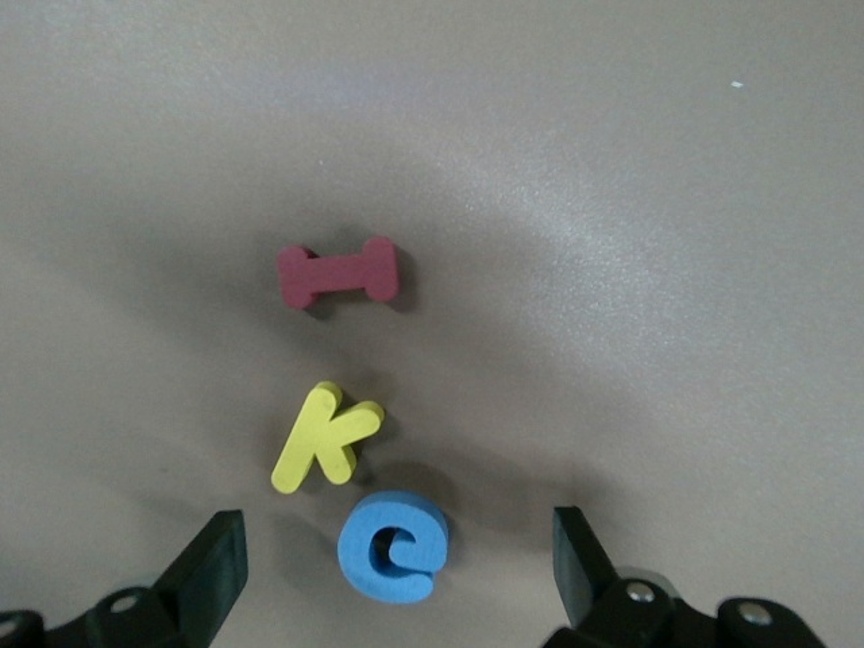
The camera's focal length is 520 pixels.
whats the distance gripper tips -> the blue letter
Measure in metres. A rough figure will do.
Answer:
0.02 m
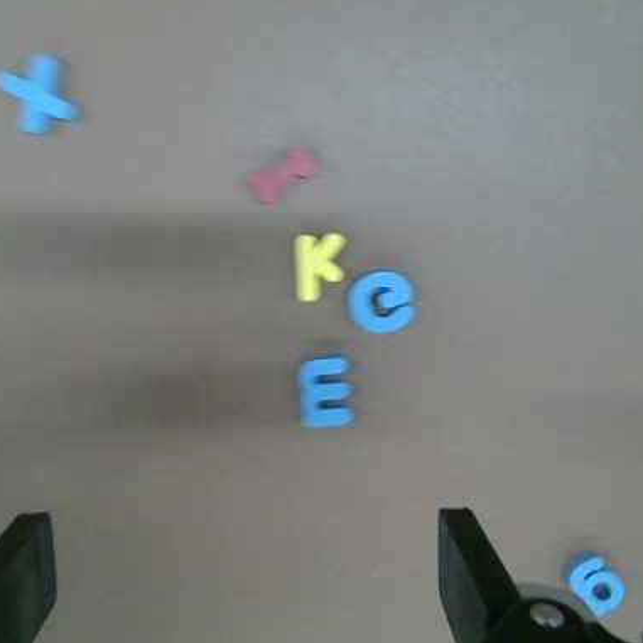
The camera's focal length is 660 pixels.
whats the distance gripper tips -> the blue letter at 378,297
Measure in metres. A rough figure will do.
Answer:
0.19 m
